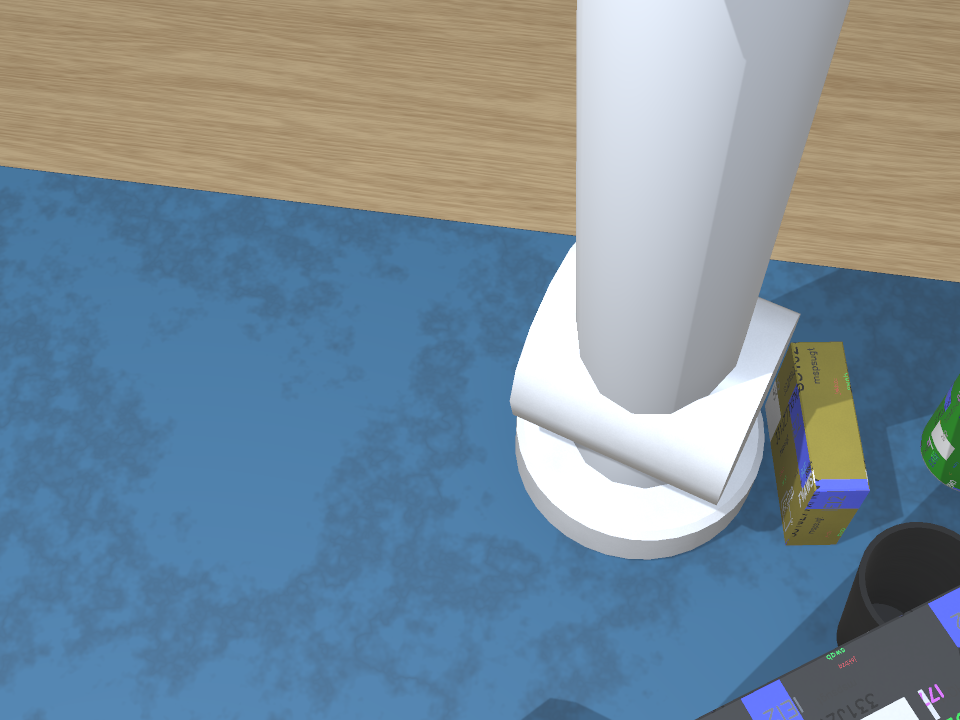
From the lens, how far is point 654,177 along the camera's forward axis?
1.376 ft

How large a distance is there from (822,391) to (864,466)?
46 millimetres

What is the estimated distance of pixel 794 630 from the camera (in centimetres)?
69.8

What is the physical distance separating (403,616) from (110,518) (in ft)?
0.574

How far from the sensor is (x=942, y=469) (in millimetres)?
729

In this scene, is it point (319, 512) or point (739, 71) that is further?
point (319, 512)

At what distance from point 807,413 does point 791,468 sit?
0.131ft

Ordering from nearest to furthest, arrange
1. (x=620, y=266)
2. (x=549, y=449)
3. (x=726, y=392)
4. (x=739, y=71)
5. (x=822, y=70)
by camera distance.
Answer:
(x=739, y=71) → (x=822, y=70) → (x=620, y=266) → (x=726, y=392) → (x=549, y=449)

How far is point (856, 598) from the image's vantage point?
0.631 m

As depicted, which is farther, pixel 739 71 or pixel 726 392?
pixel 726 392

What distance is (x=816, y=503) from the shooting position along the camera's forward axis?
2.205ft

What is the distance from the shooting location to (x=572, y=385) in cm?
63.0

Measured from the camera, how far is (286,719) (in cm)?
67.4

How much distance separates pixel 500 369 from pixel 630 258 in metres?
0.304

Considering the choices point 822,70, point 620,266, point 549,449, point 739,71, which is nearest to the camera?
point 739,71

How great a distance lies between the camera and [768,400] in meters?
0.756

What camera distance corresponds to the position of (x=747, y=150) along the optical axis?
40.2 centimetres

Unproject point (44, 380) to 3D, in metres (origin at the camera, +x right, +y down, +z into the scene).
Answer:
(-0.258, 0.012, 0.774)

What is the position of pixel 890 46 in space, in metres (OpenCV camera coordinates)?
(0.656, -0.501, 2.086)

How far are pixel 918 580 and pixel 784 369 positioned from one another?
131mm

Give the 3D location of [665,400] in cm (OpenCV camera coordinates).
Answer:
(8.5, 1.9, 60.1)

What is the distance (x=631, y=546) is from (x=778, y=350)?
14.8 cm
